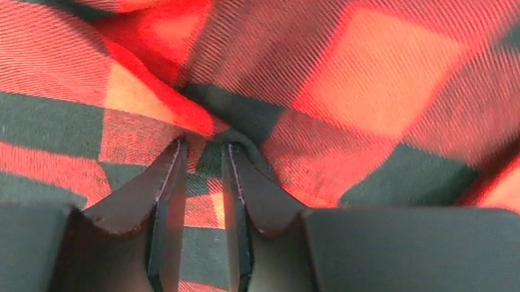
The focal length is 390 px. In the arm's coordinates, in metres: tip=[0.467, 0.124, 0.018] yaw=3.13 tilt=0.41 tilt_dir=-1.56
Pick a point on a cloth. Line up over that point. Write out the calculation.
Cloth: pixel (322, 15)
Going straight down, the gripper lands at: (202, 147)
Gap right in the picture ≈ 0.036 m
Gap up in the picture ≈ 0.053 m
Picture right, in the arm's axes = (cos(yaw), sin(yaw)) = (cos(3.13), sin(3.13)) = (-1.000, 0.012)
Picture up, in the arm's axes = (-sin(yaw), cos(yaw)) = (-0.012, -1.000)
Move = gap right * picture right + gap up * picture up = 0.036 * (-1.000, 0.012) + 0.053 * (-0.012, -1.000) = (-0.037, -0.053) m
Target = tip + move = (0.467, 0.124) + (-0.037, -0.053) = (0.430, 0.071) m
Length of the move = sqrt((-0.037)^2 + (-0.053)^2) = 0.065 m
Lined up to begin with (within 0.02 m)? 0.065 >= 0.02, so no
